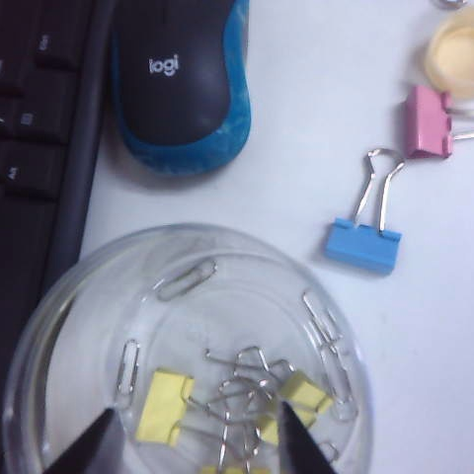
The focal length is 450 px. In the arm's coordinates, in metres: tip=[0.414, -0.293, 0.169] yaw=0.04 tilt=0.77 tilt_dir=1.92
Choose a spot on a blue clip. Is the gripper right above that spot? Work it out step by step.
Blue clip: at (362, 246)
Going straight down, the gripper lands at: (274, 383)
Error right in the image ≈ 0.034 m
Error up in the image ≈ 0.052 m
Image right, in the arm's axes = (cos(yaw), sin(yaw)) = (cos(0.04), sin(0.04)) = (0.999, 0.040)
Image up, in the arm's axes = (-sin(yaw), cos(yaw)) = (-0.040, 0.999)
Move = error right × image right + error up × image up = 0.034 × (0.999, 0.040) + 0.052 × (-0.040, 0.999) = (0.032, 0.053) m
Goal = tip + move = (0.414, -0.293) + (0.032, 0.053) = (0.446, -0.240) m
Length of the move = √(0.032² + 0.053²) = 0.062 m
Lined up (within 0.02 m)? 0.062 ≥ 0.02, so no
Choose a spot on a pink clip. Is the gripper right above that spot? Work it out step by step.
Pink clip: at (428, 120)
Going straight down, the gripper lands at: (274, 383)
Error right in the image ≈ 0.059 m
Error up in the image ≈ 0.100 m
Image right, in the arm's axes = (cos(yaw), sin(yaw)) = (cos(0.04), sin(0.04)) = (0.999, 0.040)
Image up, in the arm's axes = (-sin(yaw), cos(yaw)) = (-0.040, 0.999)
Move = error right × image right + error up × image up = 0.059 × (0.999, 0.040) + 0.100 × (-0.040, 0.999) = (0.055, 0.102) m
Goal = tip + move = (0.414, -0.293) + (0.055, 0.102) = (0.469, -0.191) m
Length of the move = √(0.055² + 0.102²) = 0.116 m
Lined up (within 0.02 m)? 0.116 ≥ 0.02, so no
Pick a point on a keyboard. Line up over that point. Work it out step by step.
Keyboard: at (11, 69)
Going straight down, the gripper lands at: (274, 383)
Error right in the image ≈ -0.108 m
Error up in the image ≈ 0.126 m
Image right, in the arm's axes = (cos(yaw), sin(yaw)) = (cos(0.04), sin(0.04)) = (0.999, 0.040)
Image up, in the arm's axes = (-sin(yaw), cos(yaw)) = (-0.040, 0.999)
Move = error right × image right + error up × image up = -0.108 × (0.999, 0.040) + 0.126 × (-0.040, 0.999) = (-0.113, 0.122) m
Goal = tip + move = (0.414, -0.293) + (-0.113, 0.122) = (0.301, -0.171) m
Length of the move = √((-0.113)² + 0.122²) = 0.166 m
Already lined up (within 0.02 m)? 0.166 ≥ 0.02, so no
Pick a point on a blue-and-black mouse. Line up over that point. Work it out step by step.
Blue-and-black mouse: at (178, 49)
Going straight down, the gripper lands at: (274, 383)
Error right in the image ≈ -0.028 m
Error up in the image ≈ 0.119 m
Image right, in the arm's axes = (cos(yaw), sin(yaw)) = (cos(0.04), sin(0.04)) = (0.999, 0.040)
Image up, in the arm's axes = (-sin(yaw), cos(yaw)) = (-0.040, 0.999)
Move = error right × image right + error up × image up = -0.028 × (0.999, 0.040) + 0.119 × (-0.040, 0.999) = (-0.033, 0.118) m
Goal = tip + move = (0.414, -0.293) + (-0.033, 0.118) = (0.381, -0.175) m
Length of the move = √((-0.033)² + 0.118²) = 0.123 m
Already lined up (within 0.02 m)? 0.123 ≥ 0.02, so no
